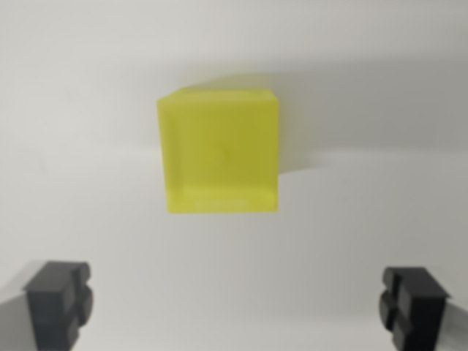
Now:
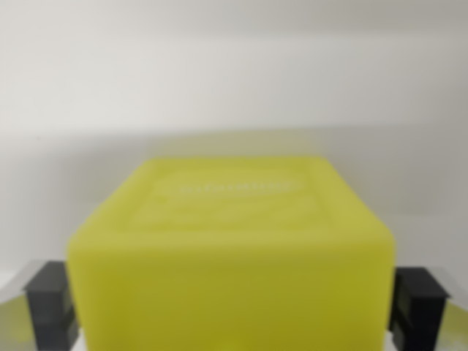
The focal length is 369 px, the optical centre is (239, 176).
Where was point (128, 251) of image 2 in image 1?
[175, 105]
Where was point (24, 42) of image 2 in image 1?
[117, 27]
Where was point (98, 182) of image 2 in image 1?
[150, 100]
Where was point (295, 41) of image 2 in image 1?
[250, 27]
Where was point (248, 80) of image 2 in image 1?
[227, 46]
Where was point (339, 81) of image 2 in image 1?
[272, 48]
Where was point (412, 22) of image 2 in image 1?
[307, 18]
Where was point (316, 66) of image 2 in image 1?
[260, 40]
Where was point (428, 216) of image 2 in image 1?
[322, 122]
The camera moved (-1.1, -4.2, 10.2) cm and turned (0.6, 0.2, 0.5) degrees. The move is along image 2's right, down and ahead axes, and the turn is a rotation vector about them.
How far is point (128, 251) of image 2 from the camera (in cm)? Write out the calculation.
In image 1: (175, 105)
Lens distortion: small
Without the rotation = (175, 105) rotated by (-0.6, -0.2, -0.5) degrees = (173, 110)
Disparity in y = 110 - 251 = -141 px
Pixels from centre = 110 - 176 = -66 px
Depth = (focal length * move down - pixels from centre * move ahead) / disparity = (369 * (-4.2) - (-66) * 10.2) / (-141) = (-1549.8 - (-673.2)) / (-141) = -876.6 / (-141) = 6.2 cm
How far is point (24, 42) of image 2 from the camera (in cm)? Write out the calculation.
In image 1: (117, 27)
Lens distortion: small
Without the rotation = (117, 27) rotated by (-0.6, -0.2, -0.5) degrees = (115, 32)
Disparity in x = 115 - 24 = 91 px
Pixels from centre = 115 - 239 = -124 px
Depth = (focal length * move right - pixels from centre * move ahead) / disparity = (369 * (-1.1) - (-124) * 10.2) / 91 = (-405.9 - (-1264.8)) / 91 = 858.9 / 91 = 9.4 cm
